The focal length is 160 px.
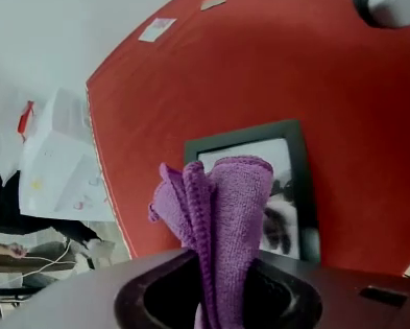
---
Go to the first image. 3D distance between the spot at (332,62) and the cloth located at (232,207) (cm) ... 20.1
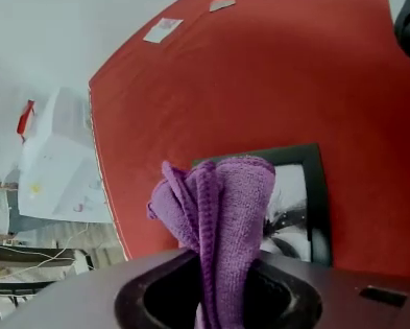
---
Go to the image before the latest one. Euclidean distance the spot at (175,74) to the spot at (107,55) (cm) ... 44.3
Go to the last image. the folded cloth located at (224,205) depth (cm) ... 8.7
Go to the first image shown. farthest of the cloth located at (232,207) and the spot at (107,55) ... spot at (107,55)
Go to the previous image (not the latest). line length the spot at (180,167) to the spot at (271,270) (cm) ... 13.3
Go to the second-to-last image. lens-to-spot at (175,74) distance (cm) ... 23.3
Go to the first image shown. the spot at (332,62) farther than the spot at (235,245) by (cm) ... 6.2
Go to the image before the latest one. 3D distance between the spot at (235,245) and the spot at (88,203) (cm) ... 52.6
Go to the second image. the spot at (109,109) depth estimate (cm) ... 29.7
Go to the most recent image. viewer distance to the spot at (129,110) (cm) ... 25.6
